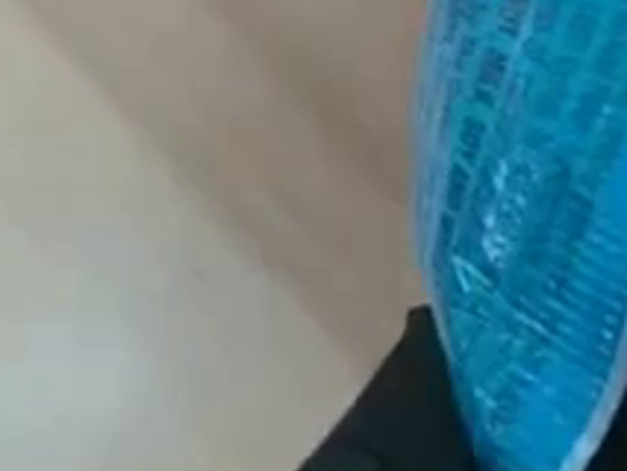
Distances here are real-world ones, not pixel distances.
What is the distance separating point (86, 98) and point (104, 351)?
3.4 centimetres

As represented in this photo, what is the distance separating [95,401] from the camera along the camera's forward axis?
0.424 feet

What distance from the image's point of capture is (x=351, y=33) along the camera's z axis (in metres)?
0.10

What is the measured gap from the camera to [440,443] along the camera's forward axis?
2.76 inches

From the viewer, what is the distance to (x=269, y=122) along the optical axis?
106 mm

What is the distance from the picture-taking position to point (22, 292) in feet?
0.41

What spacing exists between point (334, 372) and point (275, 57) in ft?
0.13

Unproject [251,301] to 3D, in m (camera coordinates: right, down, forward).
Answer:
(-0.007, 0.008, 0.116)

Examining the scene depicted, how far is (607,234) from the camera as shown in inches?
2.48

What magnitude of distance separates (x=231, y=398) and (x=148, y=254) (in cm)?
2.2

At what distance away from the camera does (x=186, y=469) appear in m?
0.13

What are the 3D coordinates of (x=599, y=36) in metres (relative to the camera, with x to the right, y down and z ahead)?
(0.020, -0.014, 0.063)

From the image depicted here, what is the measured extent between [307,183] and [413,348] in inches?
1.10

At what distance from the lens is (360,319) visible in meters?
0.11

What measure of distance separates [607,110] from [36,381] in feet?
0.30

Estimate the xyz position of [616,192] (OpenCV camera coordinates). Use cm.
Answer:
(2.0, -0.3, 6.2)

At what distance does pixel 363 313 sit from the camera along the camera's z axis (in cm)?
11.3
